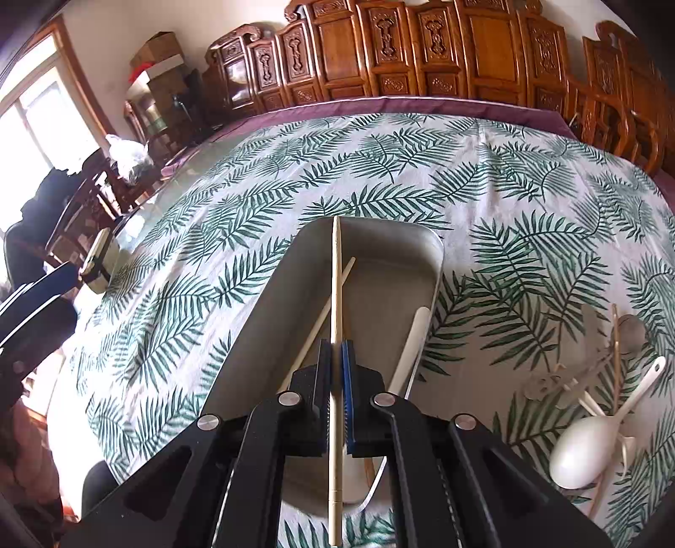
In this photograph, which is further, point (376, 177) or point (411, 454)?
point (376, 177)

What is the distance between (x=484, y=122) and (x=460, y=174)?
0.785ft

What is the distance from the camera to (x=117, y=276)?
0.40m

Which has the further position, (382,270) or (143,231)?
(143,231)

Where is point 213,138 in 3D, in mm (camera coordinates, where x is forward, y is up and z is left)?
(1235, 865, 721)

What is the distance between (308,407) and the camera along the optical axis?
7.8 centimetres

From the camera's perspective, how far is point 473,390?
0.16 m

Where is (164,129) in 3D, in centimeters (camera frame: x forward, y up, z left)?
(118.9, 101.0, 111.3)

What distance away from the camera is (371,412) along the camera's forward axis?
0.251ft

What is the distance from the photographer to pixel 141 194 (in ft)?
4.02

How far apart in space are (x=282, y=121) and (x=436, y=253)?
1.16 metres

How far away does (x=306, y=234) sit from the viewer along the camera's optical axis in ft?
0.73

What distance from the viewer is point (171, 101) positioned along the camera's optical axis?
1.17 meters

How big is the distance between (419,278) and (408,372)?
0.08 m

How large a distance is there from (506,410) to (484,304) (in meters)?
0.09

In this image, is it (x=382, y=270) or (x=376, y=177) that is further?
(x=376, y=177)

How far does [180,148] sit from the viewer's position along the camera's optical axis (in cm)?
128.8
